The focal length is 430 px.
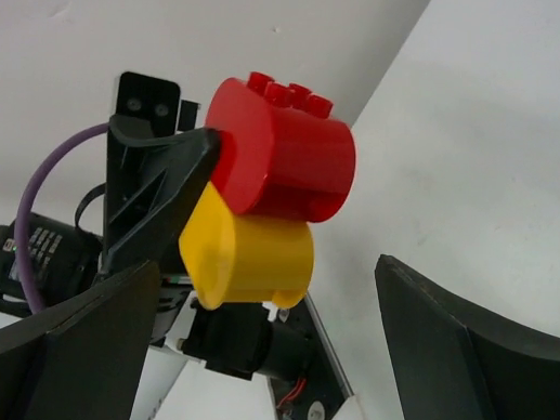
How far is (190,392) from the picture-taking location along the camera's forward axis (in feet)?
2.694

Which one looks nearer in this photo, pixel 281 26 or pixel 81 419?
pixel 81 419

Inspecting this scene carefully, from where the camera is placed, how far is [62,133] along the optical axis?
64.1cm

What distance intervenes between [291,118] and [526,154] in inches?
11.94

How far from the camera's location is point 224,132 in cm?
15.6

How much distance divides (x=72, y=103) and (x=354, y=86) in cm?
44.1

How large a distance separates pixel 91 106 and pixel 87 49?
8.1 cm

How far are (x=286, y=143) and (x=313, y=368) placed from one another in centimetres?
41.8

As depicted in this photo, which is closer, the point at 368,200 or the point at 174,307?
the point at 174,307

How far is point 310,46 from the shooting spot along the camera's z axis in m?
0.670

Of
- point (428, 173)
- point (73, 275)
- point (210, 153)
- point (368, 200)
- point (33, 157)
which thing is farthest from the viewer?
point (33, 157)

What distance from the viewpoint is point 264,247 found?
0.456ft

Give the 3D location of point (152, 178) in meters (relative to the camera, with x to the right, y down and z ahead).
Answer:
(-0.059, -0.015, 0.198)

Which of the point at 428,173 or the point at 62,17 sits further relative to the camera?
the point at 62,17

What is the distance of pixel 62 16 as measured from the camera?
575 millimetres

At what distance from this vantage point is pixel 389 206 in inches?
19.71

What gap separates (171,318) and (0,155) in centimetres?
50.7

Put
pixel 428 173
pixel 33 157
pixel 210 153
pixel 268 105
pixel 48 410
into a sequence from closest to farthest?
pixel 48 410
pixel 268 105
pixel 210 153
pixel 428 173
pixel 33 157

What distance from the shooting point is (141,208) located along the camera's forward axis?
20.0 cm

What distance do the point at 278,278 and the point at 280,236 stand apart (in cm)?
1.4

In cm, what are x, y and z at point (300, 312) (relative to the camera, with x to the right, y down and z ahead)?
(2.7, 13.5, 56.4)

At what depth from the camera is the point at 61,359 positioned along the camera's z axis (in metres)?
0.083

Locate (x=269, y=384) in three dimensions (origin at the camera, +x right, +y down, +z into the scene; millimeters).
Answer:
(-14, 236, 576)
